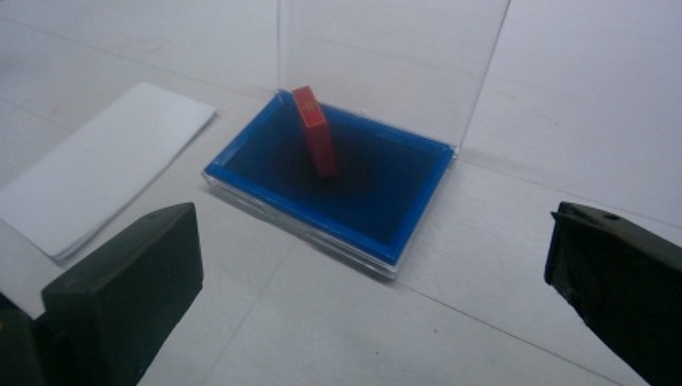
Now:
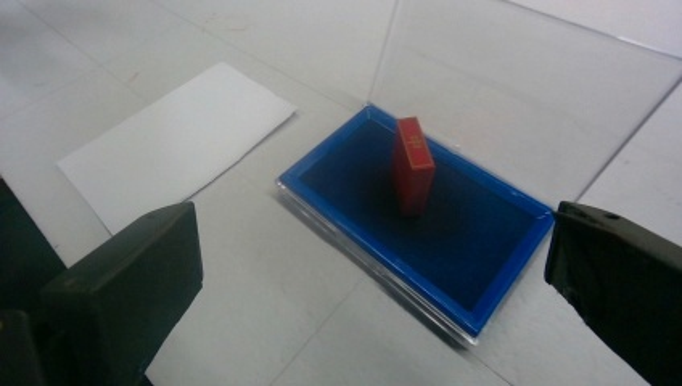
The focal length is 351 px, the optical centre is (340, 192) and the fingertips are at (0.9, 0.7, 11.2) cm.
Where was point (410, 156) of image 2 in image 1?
[305, 118]
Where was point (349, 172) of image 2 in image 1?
[269, 152]
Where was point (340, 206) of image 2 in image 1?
[265, 184]
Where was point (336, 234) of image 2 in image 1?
[265, 208]
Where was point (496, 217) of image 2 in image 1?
[401, 163]
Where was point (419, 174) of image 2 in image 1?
[315, 132]
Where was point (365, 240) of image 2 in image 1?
[293, 208]
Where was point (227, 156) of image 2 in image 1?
[156, 164]
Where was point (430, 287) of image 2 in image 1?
[353, 234]
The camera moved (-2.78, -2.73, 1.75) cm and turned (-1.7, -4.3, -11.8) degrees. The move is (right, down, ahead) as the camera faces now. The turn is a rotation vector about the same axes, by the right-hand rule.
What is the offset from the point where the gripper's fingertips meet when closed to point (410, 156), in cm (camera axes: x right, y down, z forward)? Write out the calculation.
In image 1: (305, 118)
Lens distortion: small
Corrected for the turn = (305, 118) rotated by (1.7, 4.3, 11.8) degrees = (348, 104)
Shift in x = 348 - 410 = -62 px
Pixels from centre = 348 - 340 = 8 px
Depth = (focal length * move right - pixels from centre * move ahead) / shift = (351 * (-2.78) - 8 * 1.75) / (-62) = (-975.78 - 14) / (-62) = -989.78 / (-62) = 16.0 cm
Right of the camera = (x - centre x) * depth / focal length = (410 - 340) * 16.0 / 351 = 3.2 cm
Down from the camera = (y - centre y) * depth / focal length = (156 - 192) * 16.0 / 351 = -1.6 cm
From the fingertips = (right, down, depth) - fingertips = (3.2, -1.6, 16.0) - (0.9, 0.7, 11.2) = (2.3, -2.3, 4.8) cm
Between the fingers? no
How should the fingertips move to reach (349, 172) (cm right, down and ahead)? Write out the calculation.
In image 1: (269, 152)
Lens distortion: small
Corrected for the turn = (269, 152) rotated by (1.7, 4.3, 11.8) degrees = (306, 131)
Shift in x = 306 - 349 = -43 px
Pixels from centre = 306 - 340 = -34 px
Depth = (focal length * move right - pixels from centre * move ahead) / shift = (351 * (-2.78) - (-34) * 1.75) / (-43) = (-975.78 - (-59.5)) / (-43) = -916.28 / (-43) = 21.3 cm
Right of the camera = (x - centre x) * depth / focal length = (349 - 340) * 21.3 / 351 = 0.5 cm
Down from the camera = (y - centre y) * depth / focal length = (172 - 192) * 21.3 / 351 = -1.2 cm
From the fingertips = (right, down, depth) - fingertips = (0.5, -1.2, 21.3) - (0.9, 0.7, 11.2) = (-0.4, -1.9, 10.1) cm
Between the fingers? no
